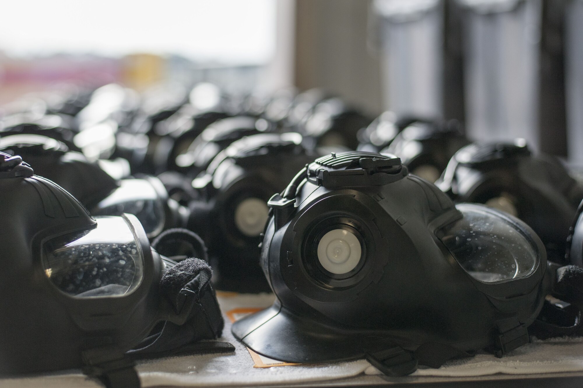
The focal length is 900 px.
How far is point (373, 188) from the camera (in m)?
0.689
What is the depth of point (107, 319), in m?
0.640
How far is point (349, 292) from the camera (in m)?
0.676
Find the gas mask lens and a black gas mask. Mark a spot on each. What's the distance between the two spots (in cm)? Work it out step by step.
Gas mask lens: pixel (95, 260), depth ≈ 65.5 cm
Black gas mask: pixel (391, 271), depth ≈ 67.5 cm
Difference across the image ≈ 21.8 cm
Depth difference = 67.5 − 65.5 = 2.0 cm
Distance = √(difference across the image² + depth difference²) = √(21.8² + 2.0²) = 21.9 cm
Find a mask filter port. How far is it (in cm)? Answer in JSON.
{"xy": [339, 251], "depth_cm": 67.7}
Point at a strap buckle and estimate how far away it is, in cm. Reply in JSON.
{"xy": [393, 361], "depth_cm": 66.7}
